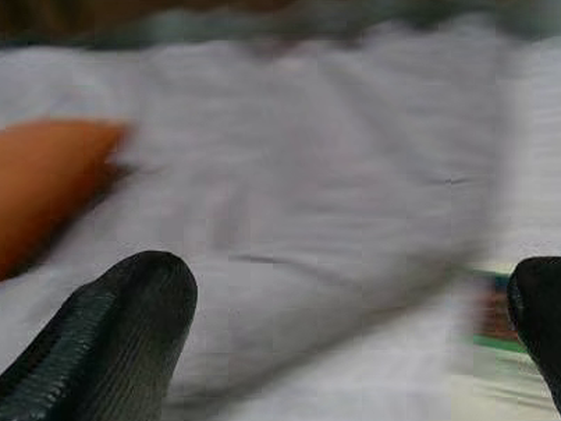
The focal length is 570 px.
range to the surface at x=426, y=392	40cm.
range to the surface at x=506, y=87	79cm.
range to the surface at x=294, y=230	59cm.
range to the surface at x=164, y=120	94cm.
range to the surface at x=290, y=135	81cm.
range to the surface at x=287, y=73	98cm.
